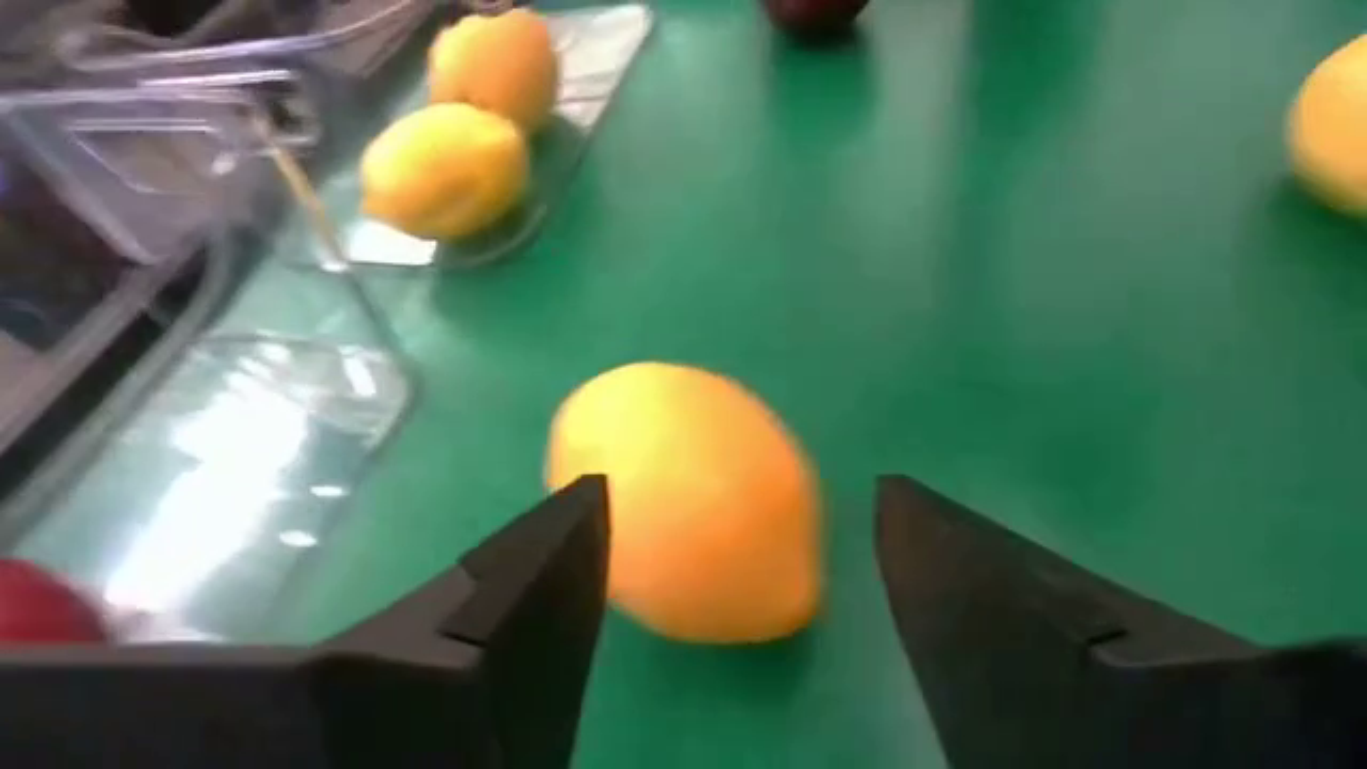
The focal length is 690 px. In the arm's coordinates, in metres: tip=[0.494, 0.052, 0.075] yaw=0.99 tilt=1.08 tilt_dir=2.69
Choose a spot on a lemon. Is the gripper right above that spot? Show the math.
Lemon: pixel (688, 503)
Spot straight below the gripper: (790, 633)
Gap right in the image: about -0.017 m
Gap up in the image: about 0.020 m
Image right, in the arm's axes = (cos(yaw), sin(yaw)) = (cos(0.99), sin(0.99)) = (0.549, 0.836)
Image up, in the arm's axes = (-sin(yaw), cos(yaw)) = (-0.836, 0.549)
Move = gap right * image right + gap up * image up = -0.017 * (0.549, 0.836) + 0.020 * (-0.836, 0.549) = (-0.026, -0.003) m
Target = tip + move = (0.494, 0.052) + (-0.026, -0.003) = (0.468, 0.049) m
Distance to move = sqrt((-0.026)^2 + (-0.003)^2) = 0.026 m
Lined up (within 0.02 m)? 0.026 >= 0.02, so no
